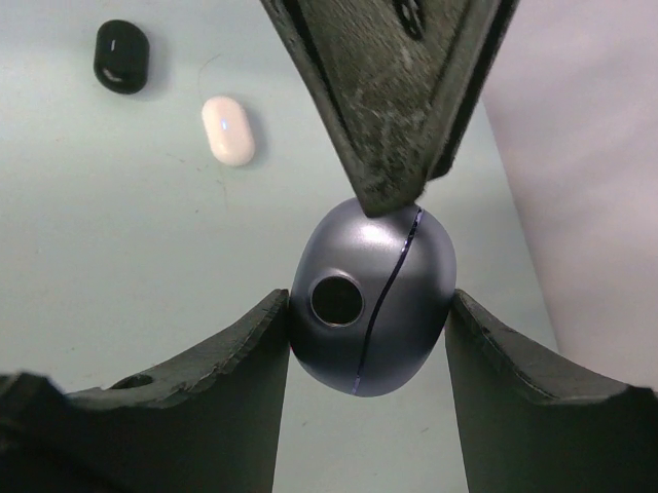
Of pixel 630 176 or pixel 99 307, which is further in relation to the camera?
pixel 630 176

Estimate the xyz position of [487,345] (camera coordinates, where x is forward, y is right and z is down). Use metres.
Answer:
(0.092, 0.034, 0.021)

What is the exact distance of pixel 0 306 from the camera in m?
0.310

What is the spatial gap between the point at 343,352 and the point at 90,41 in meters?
0.391

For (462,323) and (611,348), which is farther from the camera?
(611,348)

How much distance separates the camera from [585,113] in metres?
0.499

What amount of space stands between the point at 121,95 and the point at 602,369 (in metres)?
0.582

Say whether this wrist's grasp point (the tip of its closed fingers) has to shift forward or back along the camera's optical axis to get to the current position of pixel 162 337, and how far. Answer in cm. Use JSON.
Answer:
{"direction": "forward", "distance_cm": 19.8}

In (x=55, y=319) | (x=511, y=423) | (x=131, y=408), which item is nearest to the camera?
(x=131, y=408)

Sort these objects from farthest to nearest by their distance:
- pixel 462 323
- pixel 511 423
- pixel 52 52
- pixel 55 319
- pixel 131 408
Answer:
pixel 52 52, pixel 55 319, pixel 462 323, pixel 511 423, pixel 131 408

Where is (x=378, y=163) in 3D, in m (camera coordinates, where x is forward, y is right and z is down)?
(0.090, 0.010, -0.017)

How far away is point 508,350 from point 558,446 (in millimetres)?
32

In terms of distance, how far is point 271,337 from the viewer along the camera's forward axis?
0.375 ft

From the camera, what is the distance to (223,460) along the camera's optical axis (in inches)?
3.12

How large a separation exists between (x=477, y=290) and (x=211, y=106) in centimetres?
34.6

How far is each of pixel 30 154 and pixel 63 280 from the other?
0.099 metres

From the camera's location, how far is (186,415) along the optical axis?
0.209 ft

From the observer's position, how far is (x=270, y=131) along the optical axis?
17.47 inches

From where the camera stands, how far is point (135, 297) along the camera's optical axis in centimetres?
34.6

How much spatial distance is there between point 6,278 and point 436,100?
336 millimetres

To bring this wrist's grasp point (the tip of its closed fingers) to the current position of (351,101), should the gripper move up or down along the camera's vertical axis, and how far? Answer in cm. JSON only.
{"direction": "up", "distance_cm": 4.6}

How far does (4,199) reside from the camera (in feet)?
1.080

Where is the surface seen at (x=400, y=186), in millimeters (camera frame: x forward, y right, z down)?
(90, 15, -12)

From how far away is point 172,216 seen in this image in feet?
1.237

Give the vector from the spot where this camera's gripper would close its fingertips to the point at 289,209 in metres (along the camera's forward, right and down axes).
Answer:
(0.278, -0.050, -0.053)

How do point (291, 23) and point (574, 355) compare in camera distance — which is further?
point (574, 355)

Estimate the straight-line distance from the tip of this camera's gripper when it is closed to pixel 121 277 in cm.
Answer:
25.9
